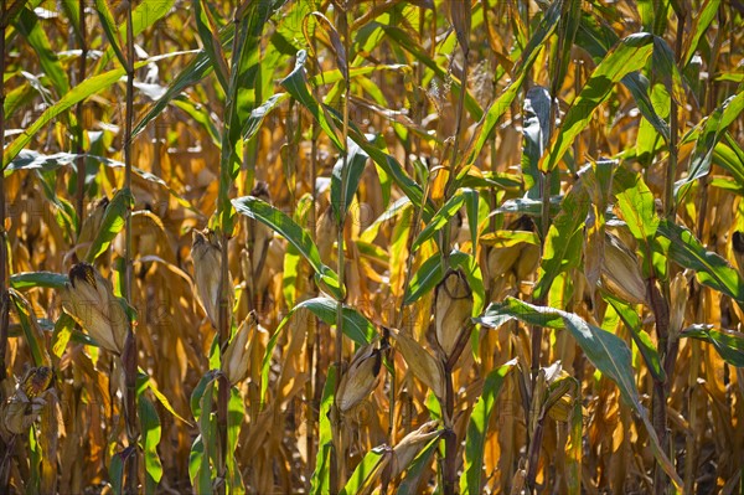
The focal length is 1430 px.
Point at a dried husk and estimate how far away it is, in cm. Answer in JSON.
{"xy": [208, 272], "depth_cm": 331.1}
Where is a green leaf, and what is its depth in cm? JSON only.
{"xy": [598, 92], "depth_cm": 308.0}
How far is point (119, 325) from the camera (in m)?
3.28
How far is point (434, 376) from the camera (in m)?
3.21
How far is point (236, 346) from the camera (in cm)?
329.5
